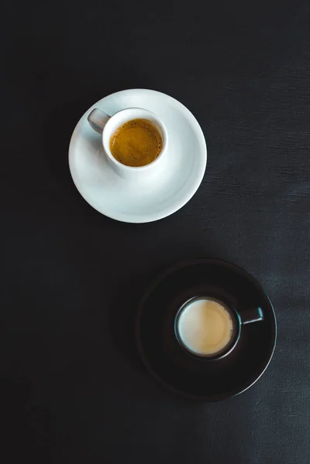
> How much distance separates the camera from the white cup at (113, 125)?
Around 62.2 centimeters.
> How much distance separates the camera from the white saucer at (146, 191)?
Around 64.1 centimeters.
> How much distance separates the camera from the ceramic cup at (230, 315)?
Around 62.5 centimeters.
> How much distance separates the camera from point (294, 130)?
Around 67.2 centimeters.
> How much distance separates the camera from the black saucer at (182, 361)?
Around 63.4 centimeters.
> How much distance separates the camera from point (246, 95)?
Around 67.3 centimeters.
